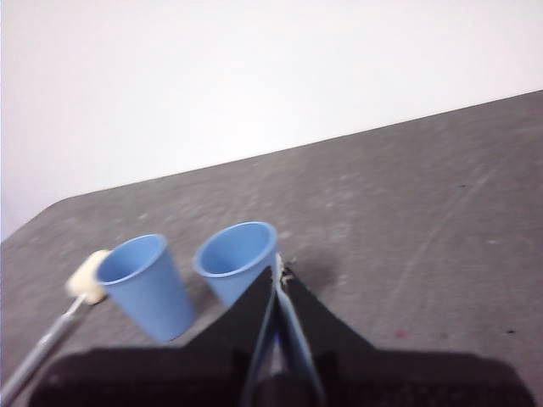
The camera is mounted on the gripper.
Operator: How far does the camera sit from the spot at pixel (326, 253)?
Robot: ~48.8 centimeters
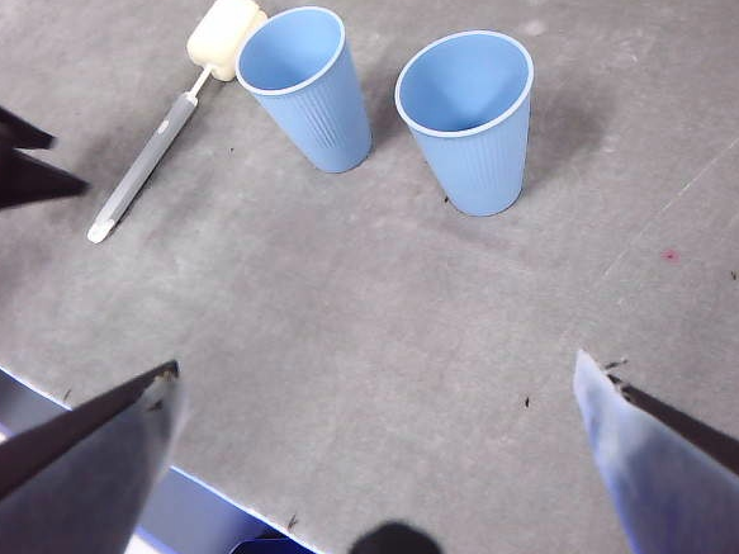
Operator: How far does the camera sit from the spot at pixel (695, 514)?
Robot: ~9.2 centimeters
